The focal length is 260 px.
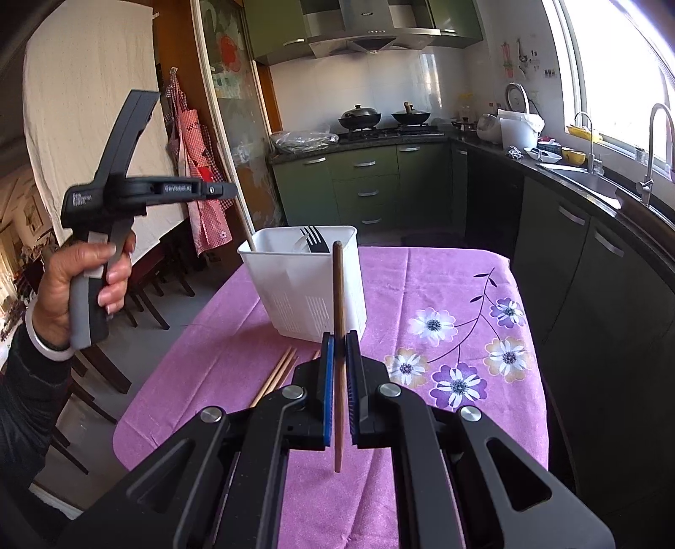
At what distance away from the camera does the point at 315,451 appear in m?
0.24

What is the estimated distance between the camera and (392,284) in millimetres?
450

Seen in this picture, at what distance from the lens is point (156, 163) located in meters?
0.96

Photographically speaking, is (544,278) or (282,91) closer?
(544,278)

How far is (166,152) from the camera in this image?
3.356 ft

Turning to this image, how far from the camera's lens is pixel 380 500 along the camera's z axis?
18.1 centimetres

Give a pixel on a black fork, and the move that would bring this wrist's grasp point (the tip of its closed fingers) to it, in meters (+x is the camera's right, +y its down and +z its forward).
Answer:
[314, 240], offset (-0.027, -0.084, 0.198)

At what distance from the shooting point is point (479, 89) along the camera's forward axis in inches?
57.84

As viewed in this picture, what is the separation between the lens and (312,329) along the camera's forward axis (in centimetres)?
35.2

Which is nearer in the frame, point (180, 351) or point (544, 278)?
point (180, 351)

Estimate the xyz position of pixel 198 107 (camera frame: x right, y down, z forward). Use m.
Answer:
(-0.696, -0.872, 0.973)

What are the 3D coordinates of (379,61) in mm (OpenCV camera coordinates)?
(365, -1811, 1590)

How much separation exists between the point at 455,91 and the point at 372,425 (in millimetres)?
2563

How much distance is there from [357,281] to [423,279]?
0.619ft

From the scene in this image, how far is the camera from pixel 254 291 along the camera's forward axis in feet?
1.68

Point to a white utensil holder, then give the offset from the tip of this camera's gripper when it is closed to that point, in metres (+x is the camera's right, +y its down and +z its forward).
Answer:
[304,287], offset (-0.037, -0.026, 0.171)

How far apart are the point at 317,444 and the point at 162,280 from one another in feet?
8.90

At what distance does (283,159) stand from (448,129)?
4.333 ft

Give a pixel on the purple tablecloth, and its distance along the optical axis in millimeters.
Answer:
(443, 270), 453 millimeters

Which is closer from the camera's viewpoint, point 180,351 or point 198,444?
point 198,444
